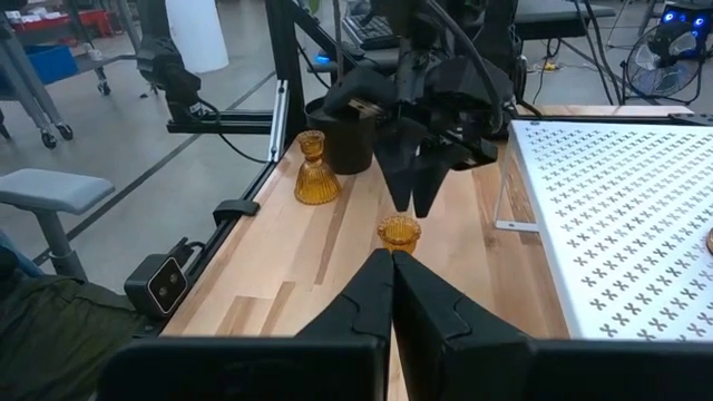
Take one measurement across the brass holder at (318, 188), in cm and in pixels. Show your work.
Real span ≈ 10.2 cm
Opposite edges: (317, 130), (317, 204)
Span in pixels = 204 - 130 = 74 px
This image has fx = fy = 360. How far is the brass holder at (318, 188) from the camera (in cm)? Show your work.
Depth = focal length × real span / span in pixels = 360 × 10.2 / 74 = 49.6 cm
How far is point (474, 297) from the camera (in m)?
0.36
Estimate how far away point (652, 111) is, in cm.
70.4
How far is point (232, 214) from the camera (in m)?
0.50
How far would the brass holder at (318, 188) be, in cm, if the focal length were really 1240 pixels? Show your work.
Depth = focal length × real span / span in pixels = 1240 × 10.2 / 74 = 170.9 cm
